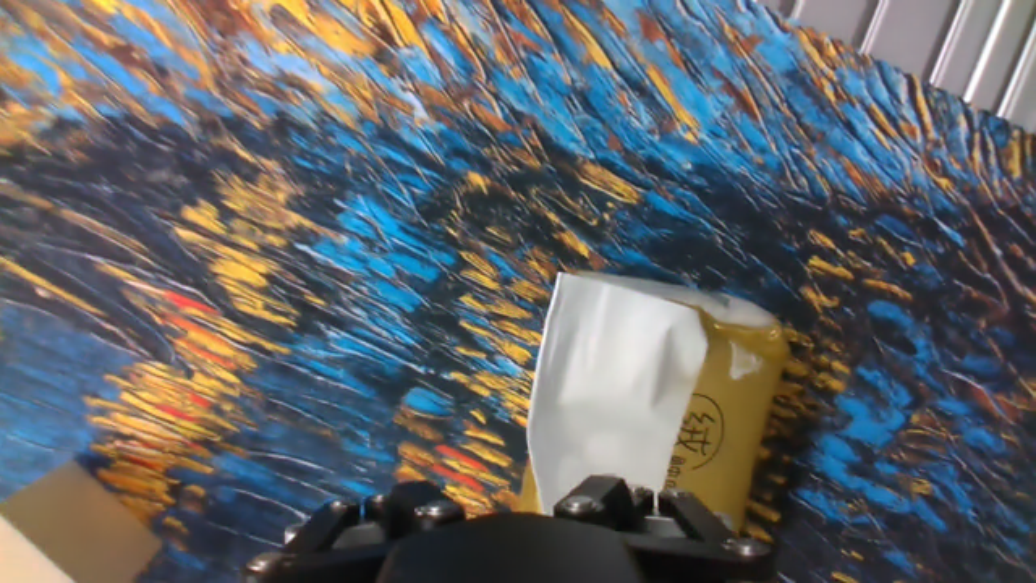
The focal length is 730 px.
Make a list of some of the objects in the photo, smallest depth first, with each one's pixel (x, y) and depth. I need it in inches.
yellow and white packet: [638, 381]; 11.2 in
cardboard box: [65, 527]; 11.9 in

